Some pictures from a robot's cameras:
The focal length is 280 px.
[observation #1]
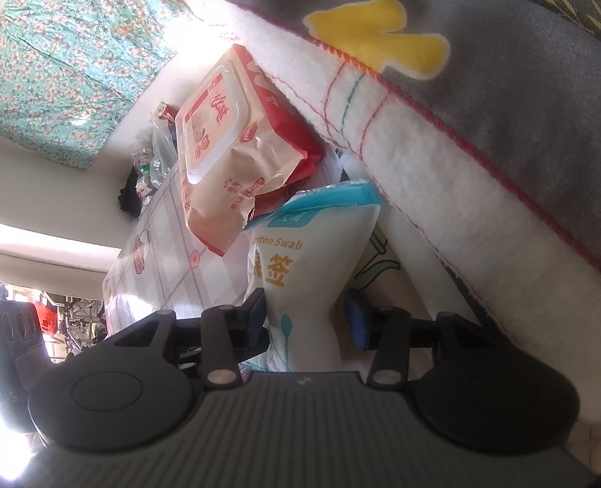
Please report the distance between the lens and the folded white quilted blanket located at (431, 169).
Approx. 0.073 m
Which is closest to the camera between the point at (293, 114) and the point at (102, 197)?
The point at (293, 114)
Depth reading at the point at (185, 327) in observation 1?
Approx. 0.082 m
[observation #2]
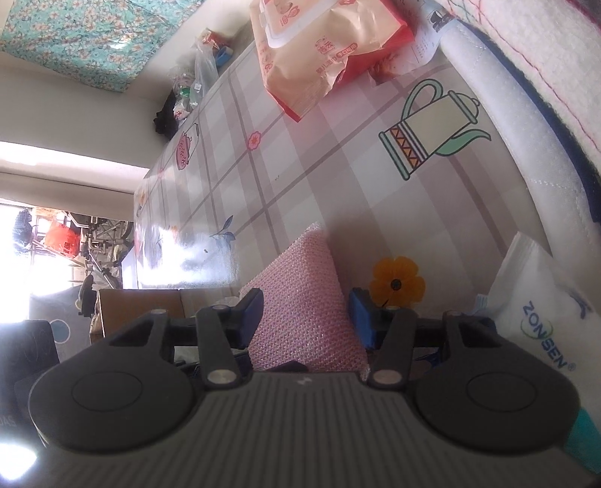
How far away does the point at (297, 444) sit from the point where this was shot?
Approx. 0.039 m
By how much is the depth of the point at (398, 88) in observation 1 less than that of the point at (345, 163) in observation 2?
0.121 m
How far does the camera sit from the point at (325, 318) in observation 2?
Approx. 0.129 m
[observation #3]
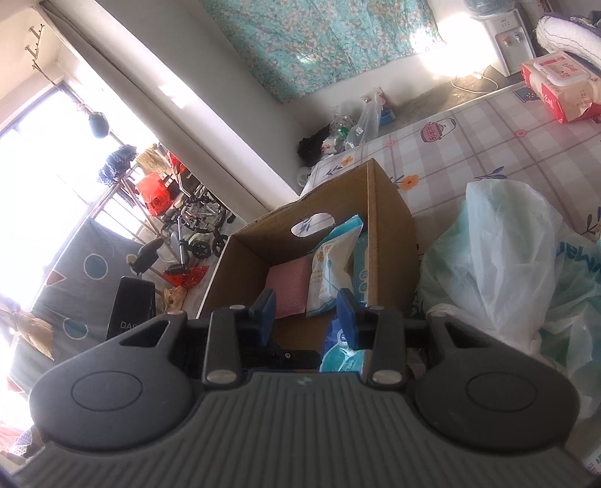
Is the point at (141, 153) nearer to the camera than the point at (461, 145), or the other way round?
The point at (461, 145)
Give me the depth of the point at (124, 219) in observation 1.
Approx. 1.524 m
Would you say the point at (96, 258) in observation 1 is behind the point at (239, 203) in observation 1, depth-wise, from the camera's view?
Yes
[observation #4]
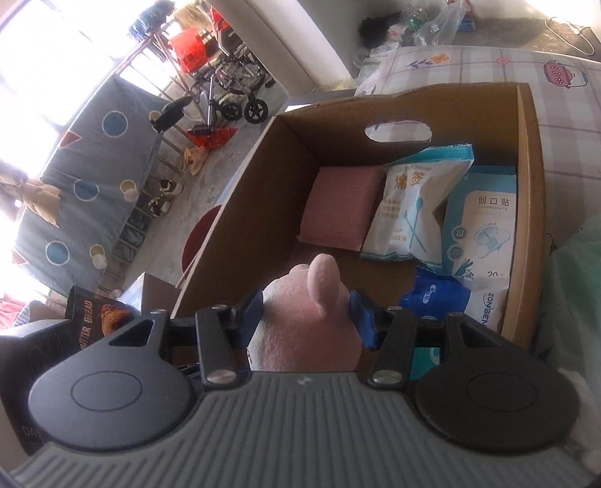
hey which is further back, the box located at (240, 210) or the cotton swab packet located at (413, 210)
The box
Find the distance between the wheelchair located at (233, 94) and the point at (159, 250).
Approx. 1.298 m
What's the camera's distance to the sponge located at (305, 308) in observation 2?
Approx. 0.134 m
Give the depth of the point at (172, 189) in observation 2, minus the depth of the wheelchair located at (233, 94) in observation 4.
-1.546 m
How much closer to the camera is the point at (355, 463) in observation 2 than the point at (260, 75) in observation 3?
1.699 m
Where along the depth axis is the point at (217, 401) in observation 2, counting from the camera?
Approx. 0.048 m
